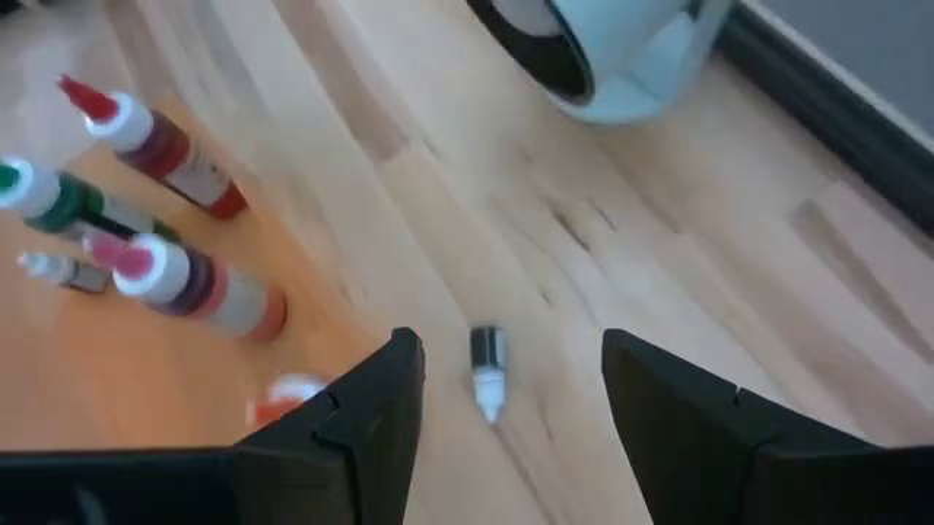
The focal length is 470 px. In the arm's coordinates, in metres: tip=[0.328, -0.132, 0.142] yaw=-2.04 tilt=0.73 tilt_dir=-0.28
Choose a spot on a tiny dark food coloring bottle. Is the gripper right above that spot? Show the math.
Tiny dark food coloring bottle: at (60, 270)
Going straight down, the gripper lands at: (536, 402)
Gap right in the image ≈ -0.297 m
Gap up in the image ≈ 0.082 m
Image right, in the arm's axes = (cos(yaw), sin(yaw)) = (cos(-2.04), sin(-2.04)) = (-0.452, -0.892)
Image up, in the arm's axes = (-sin(yaw), cos(yaw)) = (0.892, -0.452)
Move = gap right × image right + gap up × image up = -0.297 × (-0.452, -0.892) + 0.082 × (0.892, -0.452) = (0.207, 0.228) m
Target = tip + move = (0.328, -0.132) + (0.207, 0.228) = (0.535, 0.096) m
Length of the move = √(0.207² + 0.228²) = 0.308 m
Lined up (within 0.02 m)? 0.308 ≥ 0.02, so no
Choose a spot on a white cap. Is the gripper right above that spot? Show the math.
White cap: at (31, 197)
Going straight down, the gripper lands at: (536, 402)
Gap right in the image ≈ -0.251 m
Gap up in the image ≈ 0.097 m
Image right, in the arm's axes = (cos(yaw), sin(yaw)) = (cos(-2.04), sin(-2.04)) = (-0.452, -0.892)
Image up, in the arm's axes = (-sin(yaw), cos(yaw)) = (0.892, -0.452)
Move = gap right × image right + gap up × image up = -0.251 × (-0.452, -0.892) + 0.097 × (0.892, -0.452) = (0.200, 0.180) m
Target = tip + move = (0.328, -0.132) + (0.200, 0.180) = (0.528, 0.048) m
Length of the move = √(0.200² + 0.180²) = 0.269 m
Lined up (within 0.02 m)? 0.269 ≥ 0.02, so no
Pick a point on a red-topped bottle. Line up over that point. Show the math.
Red-topped bottle: at (151, 143)
Going straight down, the gripper lands at: (536, 402)
Gap right in the image ≈ -0.198 m
Gap up in the image ≈ 0.131 m
Image right, in the arm's axes = (cos(yaw), sin(yaw)) = (cos(-2.04), sin(-2.04)) = (-0.452, -0.892)
Image up, in the arm's axes = (-sin(yaw), cos(yaw)) = (0.892, -0.452)
Move = gap right × image right + gap up × image up = -0.198 × (-0.452, -0.892) + 0.131 × (0.892, -0.452) = (0.206, 0.117) m
Target = tip + move = (0.328, -0.132) + (0.206, 0.117) = (0.534, -0.015) m
Length of the move = √(0.206² + 0.117²) = 0.237 m
Lined up already (within 0.02 m)? 0.237 ≥ 0.02, so no
